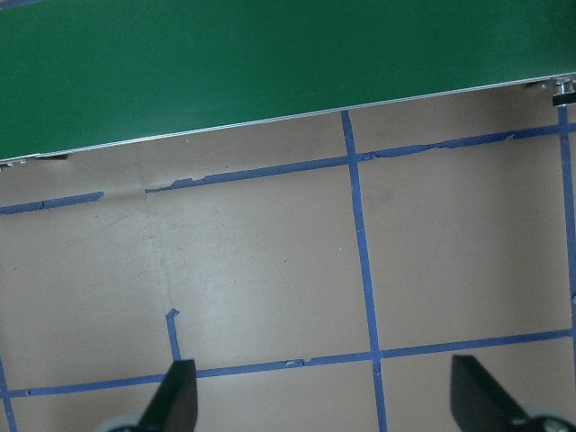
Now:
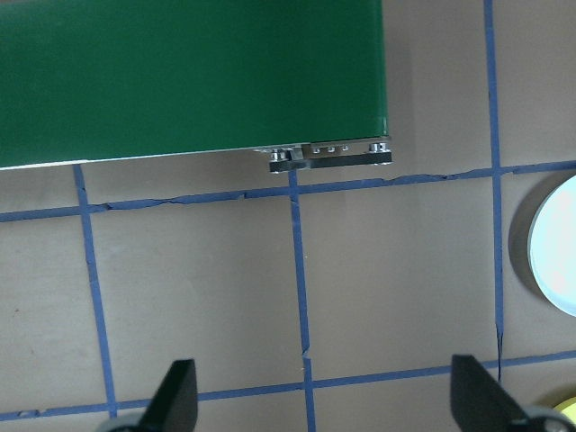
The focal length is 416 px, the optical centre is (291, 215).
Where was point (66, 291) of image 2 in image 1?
[333, 239]
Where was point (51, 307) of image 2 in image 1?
[319, 256]
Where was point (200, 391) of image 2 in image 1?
[463, 338]
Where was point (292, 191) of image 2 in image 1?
[561, 129]
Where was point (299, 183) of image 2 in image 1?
[569, 120]
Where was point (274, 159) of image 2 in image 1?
[560, 92]
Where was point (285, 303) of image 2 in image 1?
[554, 246]
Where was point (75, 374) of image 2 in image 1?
[339, 322]
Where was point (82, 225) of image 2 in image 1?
[350, 174]
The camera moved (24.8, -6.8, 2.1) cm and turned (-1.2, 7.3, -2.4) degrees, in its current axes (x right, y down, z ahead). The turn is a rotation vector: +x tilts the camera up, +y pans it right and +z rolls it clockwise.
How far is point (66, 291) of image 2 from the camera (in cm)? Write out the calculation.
Same point in image 1: (333, 239)
Lens distortion: small
Without the rotation = (333, 239) rotated by (1.2, -7.3, 2.4) degrees = (279, 231)
Shift in x = 279 - 66 = 213 px
Pixels from centre = 279 - 291 = -12 px
Depth = (focal length * move right - pixels from centre * move ahead) / shift = (416 * 24.8 - (-12) * 2.1) / 213 = (10316.8 - (-25.2)) / 213 = 10342 / 213 = 48.6 cm
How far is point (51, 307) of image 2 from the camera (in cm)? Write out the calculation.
Same point in image 1: (319, 256)
Lens distortion: small
Without the rotation = (319, 256) rotated by (1.2, -7.3, 2.4) degrees = (264, 247)
Shift in x = 264 - 51 = 213 px
Pixels from centre = 264 - 291 = -27 px
Depth = (focal length * move right - pixels from centre * move ahead) / shift = (416 * 24.8 - (-27) * 2.1) / 213 = (10316.8 - (-56.7)) / 213 = 10373.5 / 213 = 48.7 cm
